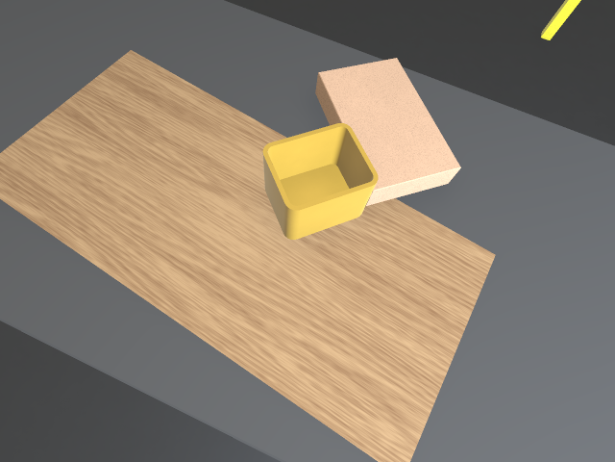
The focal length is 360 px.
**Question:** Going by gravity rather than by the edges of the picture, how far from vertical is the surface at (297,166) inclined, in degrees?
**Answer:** 0°

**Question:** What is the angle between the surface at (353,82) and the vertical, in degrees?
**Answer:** 90°

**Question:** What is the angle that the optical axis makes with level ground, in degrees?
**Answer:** 66°

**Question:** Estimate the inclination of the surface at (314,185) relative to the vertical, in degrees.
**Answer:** 90°

